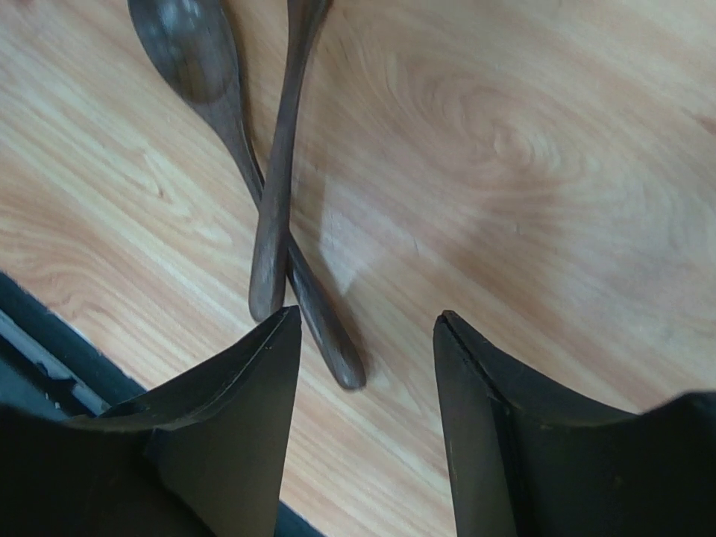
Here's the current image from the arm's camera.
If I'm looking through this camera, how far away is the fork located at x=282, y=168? About 16.2 centimeters
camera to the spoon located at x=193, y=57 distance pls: About 15.7 centimeters
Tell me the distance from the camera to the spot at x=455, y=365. About 11.0 centimeters
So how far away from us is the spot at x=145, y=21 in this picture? About 15.8 centimeters
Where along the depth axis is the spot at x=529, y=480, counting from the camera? About 6.0 centimeters
